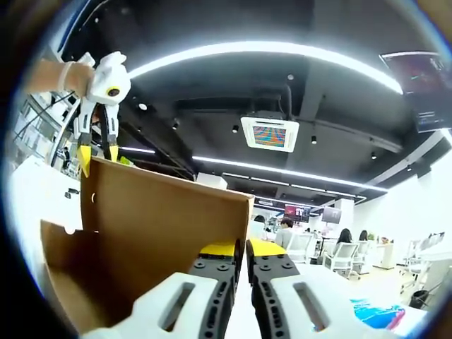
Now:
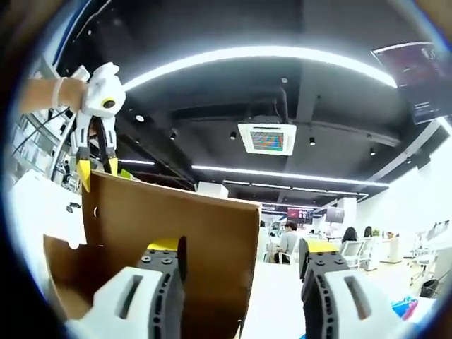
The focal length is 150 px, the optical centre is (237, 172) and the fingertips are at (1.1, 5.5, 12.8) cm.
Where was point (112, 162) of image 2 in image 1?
[113, 149]
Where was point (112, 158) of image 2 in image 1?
[113, 145]
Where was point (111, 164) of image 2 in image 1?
[112, 151]
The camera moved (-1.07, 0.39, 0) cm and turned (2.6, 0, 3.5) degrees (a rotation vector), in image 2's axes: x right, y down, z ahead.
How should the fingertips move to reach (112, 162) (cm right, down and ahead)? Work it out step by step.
Same point in image 1: (113, 149)
Lens distortion: too large to triangulate
Depth ≈ 19.0 cm
Right of the camera ≈ -21.5 cm
Down from the camera ≈ -1.8 cm
Offset = (right, down, depth) − fingertips = (-21.5, -1.8, 19.0) − (1.1, 5.5, 12.8) = (-22.6, -7.3, 6.2) cm
Is that point where the fingertips would close? no
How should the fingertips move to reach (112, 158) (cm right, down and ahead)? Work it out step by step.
Same point in image 1: (113, 145)
Lens distortion: too large to triangulate
Depth ≈ 19.4 cm
Right of the camera ≈ -22.0 cm
Down from the camera ≈ -2.4 cm
Offset = (right, down, depth) − fingertips = (-22.0, -2.4, 19.4) − (1.1, 5.5, 12.8) = (-23.1, -7.9, 6.6) cm
Is that point where the fingertips would close? no
